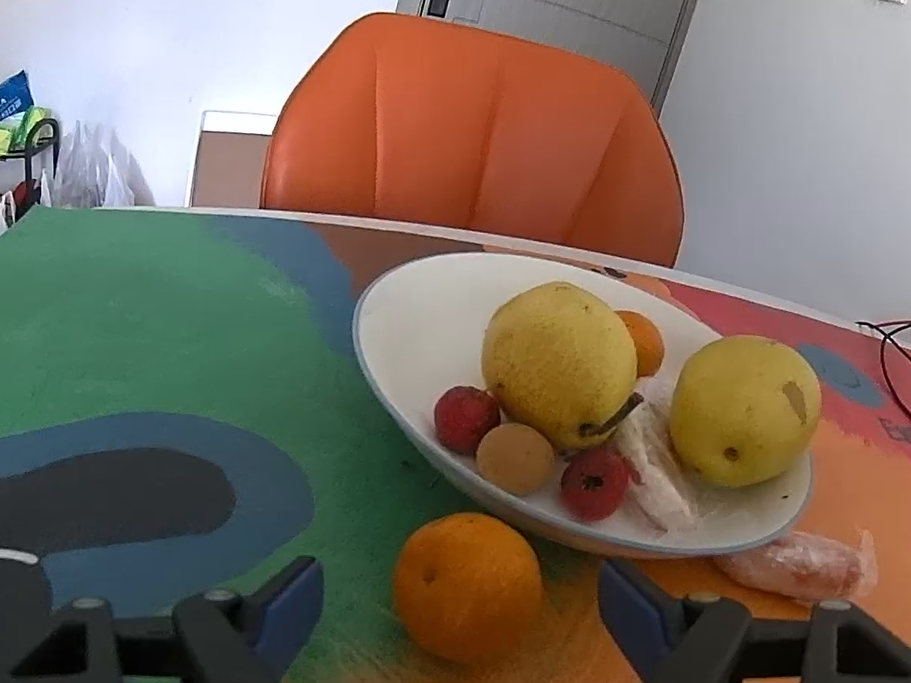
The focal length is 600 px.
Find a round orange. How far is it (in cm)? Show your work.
Location: (467, 576)
Endpoints: (404, 546), (528, 628)
Apparent size = √((528 - 404)² + (628 - 546)²) = 149 px
True size ≈ 4.0 cm
Depth = focal length · true size / apparent size = 600 · 4.0 / 149 = 16.1 cm
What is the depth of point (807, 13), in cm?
100.1
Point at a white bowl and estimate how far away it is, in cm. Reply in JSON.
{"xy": [422, 318], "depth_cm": 26.4}
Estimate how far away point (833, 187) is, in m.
1.01
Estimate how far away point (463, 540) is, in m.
0.15
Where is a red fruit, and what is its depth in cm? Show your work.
Location: (467, 413)
Endpoints: (440, 397), (484, 435)
Apparent size = √((484 - 440)² + (435 - 397)²) = 58 px
True size ≈ 2.2 cm
Depth = focal length · true size / apparent size = 600 · 2.2 / 58 = 22.8 cm
